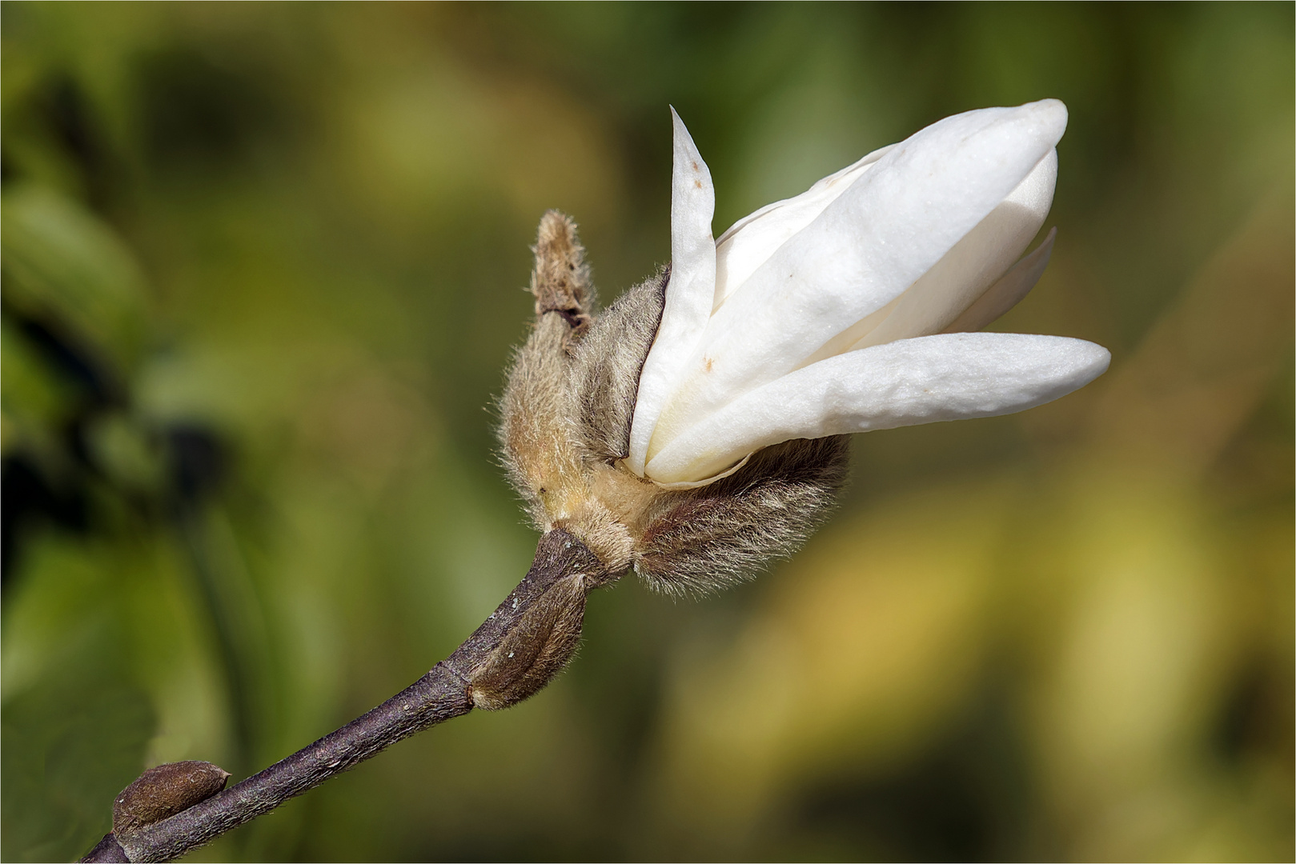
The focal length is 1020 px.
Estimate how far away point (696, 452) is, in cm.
7.6
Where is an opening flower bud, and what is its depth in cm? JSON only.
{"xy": [785, 349], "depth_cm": 7.1}
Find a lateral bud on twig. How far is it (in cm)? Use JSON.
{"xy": [531, 626], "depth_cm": 7.3}
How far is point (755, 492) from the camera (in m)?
0.079
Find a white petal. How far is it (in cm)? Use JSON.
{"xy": [884, 395], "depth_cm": 6.8}
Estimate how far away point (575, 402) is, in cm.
8.1
